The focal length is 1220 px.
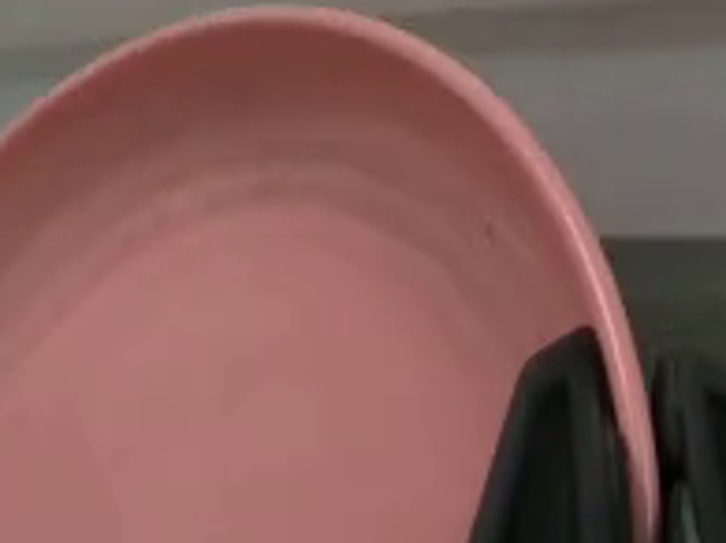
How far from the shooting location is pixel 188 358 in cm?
17.2

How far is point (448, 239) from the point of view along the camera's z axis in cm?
14.7

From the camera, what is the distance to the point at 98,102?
0.568 feet

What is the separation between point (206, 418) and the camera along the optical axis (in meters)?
0.17

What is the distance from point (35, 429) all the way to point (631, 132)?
105 mm

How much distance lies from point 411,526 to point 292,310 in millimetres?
35

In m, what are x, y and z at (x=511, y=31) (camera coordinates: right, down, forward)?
(0.024, -0.038, 0.202)

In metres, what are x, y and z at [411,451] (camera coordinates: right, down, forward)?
(0.006, 0.022, 0.145)

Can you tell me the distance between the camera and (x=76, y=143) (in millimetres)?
178

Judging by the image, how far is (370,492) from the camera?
0.15m

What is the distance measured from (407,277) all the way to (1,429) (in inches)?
2.86

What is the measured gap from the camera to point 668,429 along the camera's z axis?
0.349ft

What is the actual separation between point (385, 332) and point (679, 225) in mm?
78

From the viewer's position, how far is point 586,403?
4.17 inches

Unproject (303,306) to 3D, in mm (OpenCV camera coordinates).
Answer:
(-8, 5, 162)

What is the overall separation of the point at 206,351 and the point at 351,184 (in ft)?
0.10

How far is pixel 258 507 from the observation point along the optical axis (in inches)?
6.25
